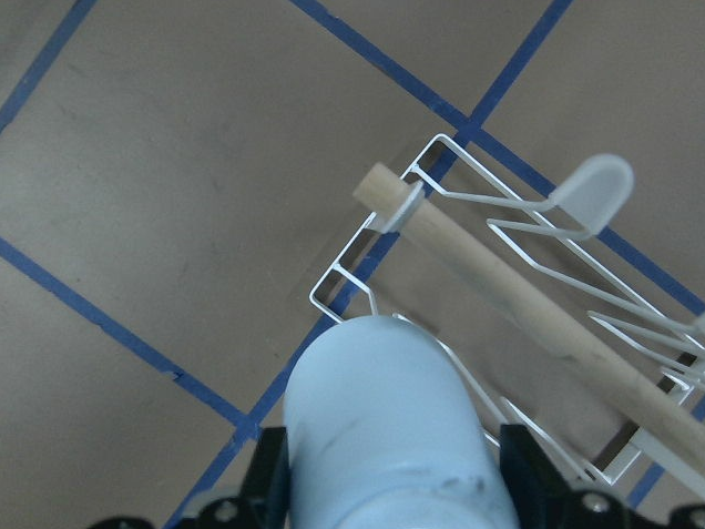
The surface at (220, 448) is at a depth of thirty-four centimetres.
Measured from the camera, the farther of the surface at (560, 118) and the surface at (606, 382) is the surface at (560, 118).
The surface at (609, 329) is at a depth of thirty-three centimetres.
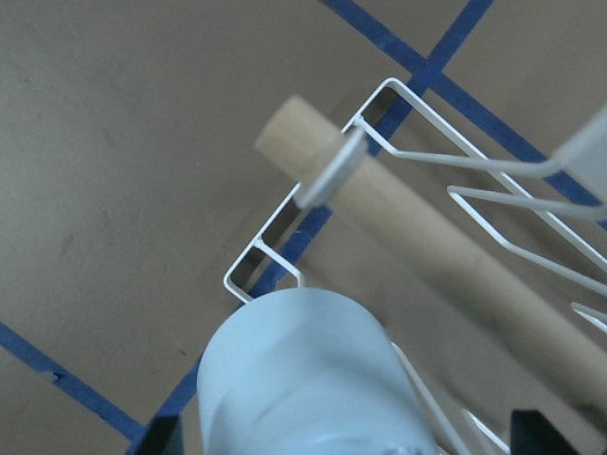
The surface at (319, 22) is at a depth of twenty-seven centimetres.
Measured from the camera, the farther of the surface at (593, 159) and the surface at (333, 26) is the surface at (333, 26).
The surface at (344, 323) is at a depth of seventeen centimetres.
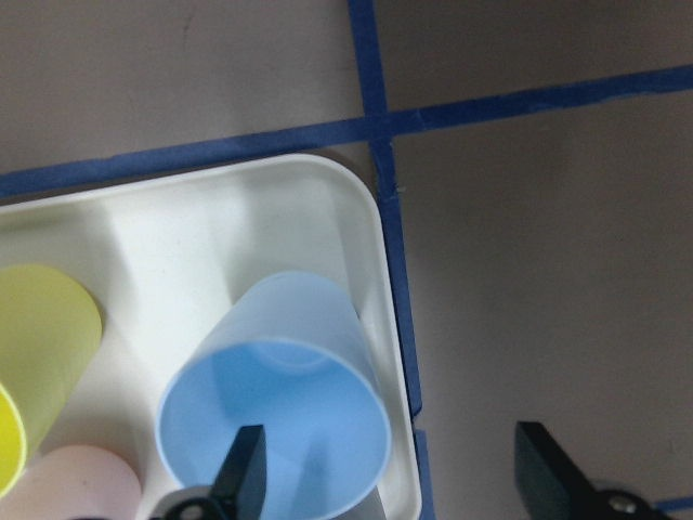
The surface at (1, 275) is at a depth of twenty-one centimetres.
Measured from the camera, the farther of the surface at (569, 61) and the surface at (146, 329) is the surface at (146, 329).
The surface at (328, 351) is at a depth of seventeen centimetres.
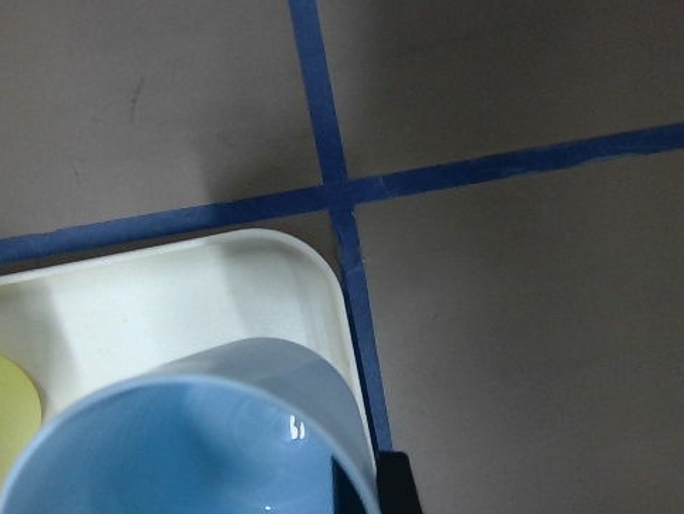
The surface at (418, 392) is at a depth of twenty-nine centimetres.
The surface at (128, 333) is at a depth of twenty-seven centimetres.
